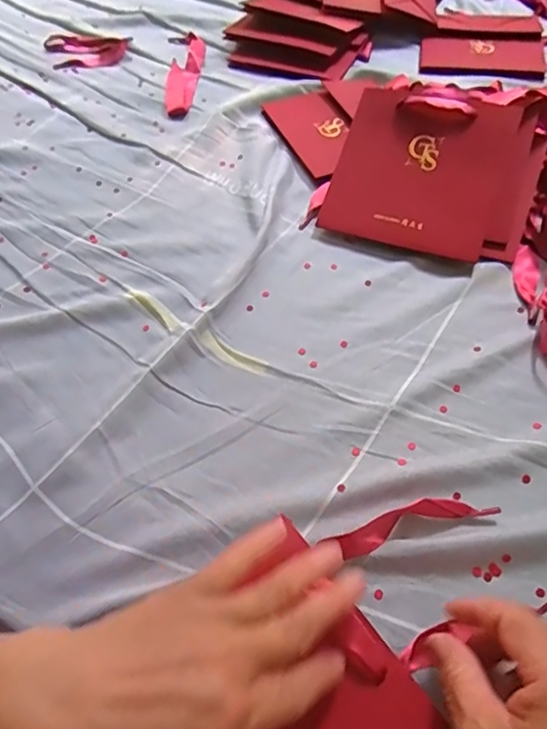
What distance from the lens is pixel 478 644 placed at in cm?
28.7

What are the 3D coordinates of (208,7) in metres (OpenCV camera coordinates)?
(-0.092, -0.503, 0.800)

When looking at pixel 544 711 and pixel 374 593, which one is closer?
pixel 544 711

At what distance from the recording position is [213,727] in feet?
0.677

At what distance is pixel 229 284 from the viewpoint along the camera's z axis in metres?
0.440

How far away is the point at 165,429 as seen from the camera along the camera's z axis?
383mm

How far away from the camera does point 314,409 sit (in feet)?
1.270

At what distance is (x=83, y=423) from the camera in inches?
15.22

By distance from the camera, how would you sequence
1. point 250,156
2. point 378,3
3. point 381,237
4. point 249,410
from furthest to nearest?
point 378,3 → point 250,156 → point 381,237 → point 249,410

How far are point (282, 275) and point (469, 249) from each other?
0.516 ft

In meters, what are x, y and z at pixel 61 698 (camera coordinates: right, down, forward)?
(-0.077, 0.122, 0.199)

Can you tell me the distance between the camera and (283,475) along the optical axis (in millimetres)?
362

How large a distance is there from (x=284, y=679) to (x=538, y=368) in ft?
0.939

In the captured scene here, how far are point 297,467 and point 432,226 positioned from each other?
0.802 ft

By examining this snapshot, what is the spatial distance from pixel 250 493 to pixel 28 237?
0.322 m

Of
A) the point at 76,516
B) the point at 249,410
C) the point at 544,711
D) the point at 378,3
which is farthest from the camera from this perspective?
the point at 378,3

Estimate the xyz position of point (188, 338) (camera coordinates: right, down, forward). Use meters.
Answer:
(-0.063, -0.019, 0.416)

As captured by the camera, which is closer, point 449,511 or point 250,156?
point 449,511

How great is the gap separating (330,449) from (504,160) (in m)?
0.299

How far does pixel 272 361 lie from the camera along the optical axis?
0.416 m

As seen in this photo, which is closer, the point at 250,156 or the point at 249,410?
the point at 249,410

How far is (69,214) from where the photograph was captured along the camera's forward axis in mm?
530

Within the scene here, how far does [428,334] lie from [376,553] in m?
0.180
